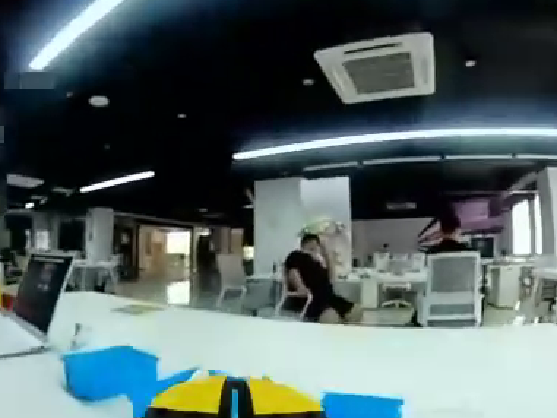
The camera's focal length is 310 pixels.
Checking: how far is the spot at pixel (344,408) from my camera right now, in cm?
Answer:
36.3 cm
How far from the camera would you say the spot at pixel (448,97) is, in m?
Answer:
2.583 m
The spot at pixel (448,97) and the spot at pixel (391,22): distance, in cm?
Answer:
118.4 cm
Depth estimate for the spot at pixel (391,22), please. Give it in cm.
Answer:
179.5 cm
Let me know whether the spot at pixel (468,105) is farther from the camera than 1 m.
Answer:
yes
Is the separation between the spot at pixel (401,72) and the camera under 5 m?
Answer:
yes
